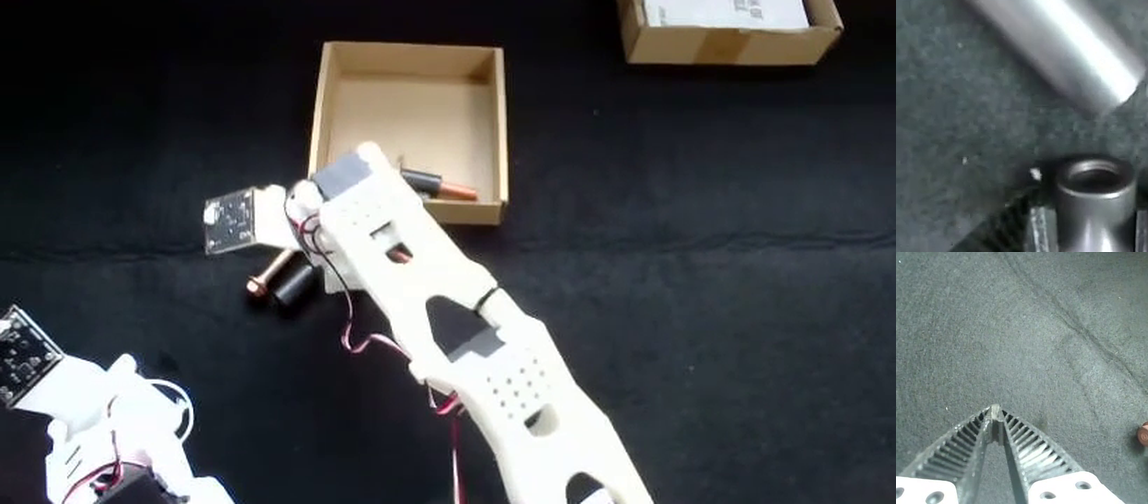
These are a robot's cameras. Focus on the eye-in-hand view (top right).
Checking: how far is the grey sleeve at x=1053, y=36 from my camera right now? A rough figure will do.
103 millimeters
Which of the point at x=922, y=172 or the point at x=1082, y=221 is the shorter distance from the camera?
the point at x=1082, y=221
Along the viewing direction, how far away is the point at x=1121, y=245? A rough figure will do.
116 millimeters
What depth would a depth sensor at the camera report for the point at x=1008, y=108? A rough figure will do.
125 millimeters
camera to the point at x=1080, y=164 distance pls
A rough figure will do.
124 millimeters
